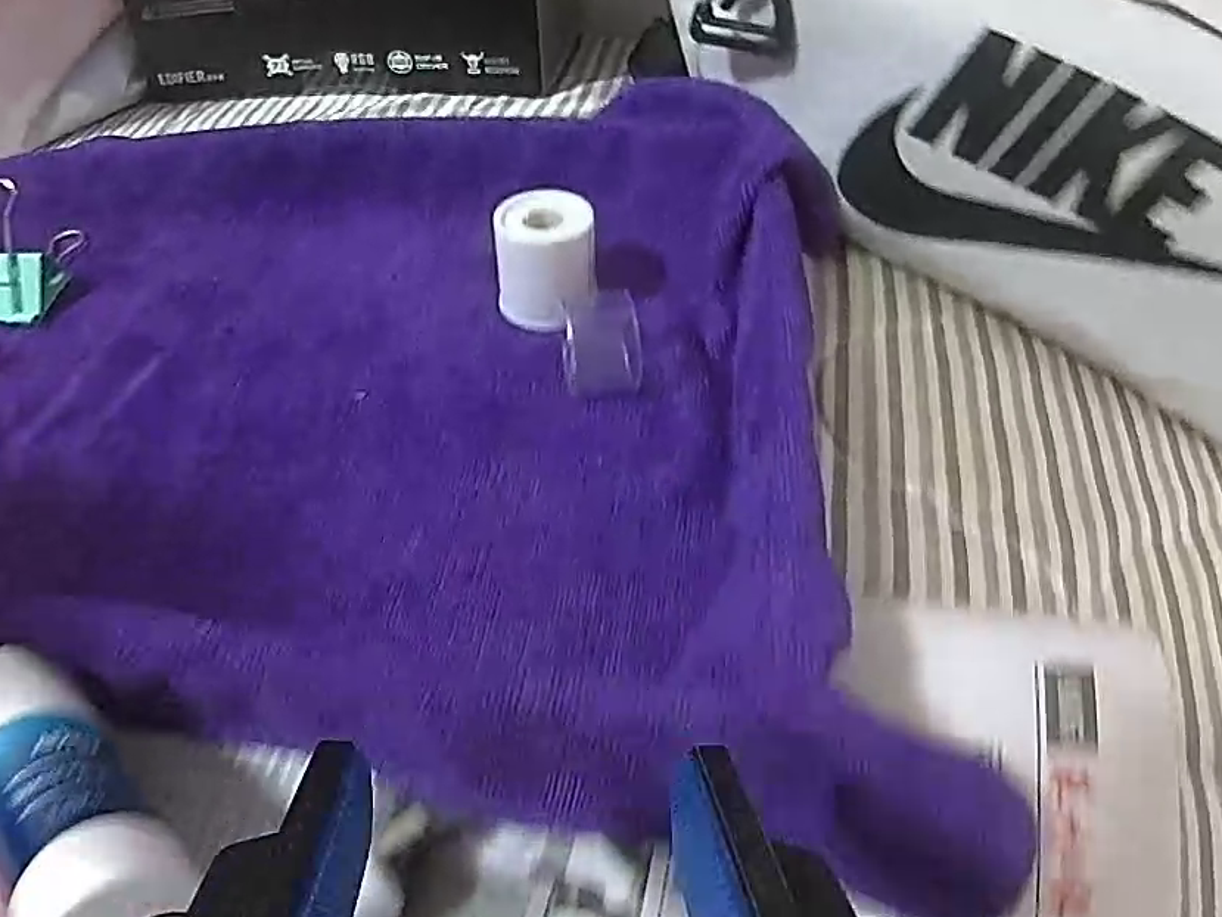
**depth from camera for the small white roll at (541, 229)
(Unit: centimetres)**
25.5cm

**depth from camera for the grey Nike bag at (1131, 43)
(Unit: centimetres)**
17.4cm

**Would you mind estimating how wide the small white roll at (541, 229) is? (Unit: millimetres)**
27mm

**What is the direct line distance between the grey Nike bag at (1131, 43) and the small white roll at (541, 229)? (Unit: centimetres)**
18.0cm

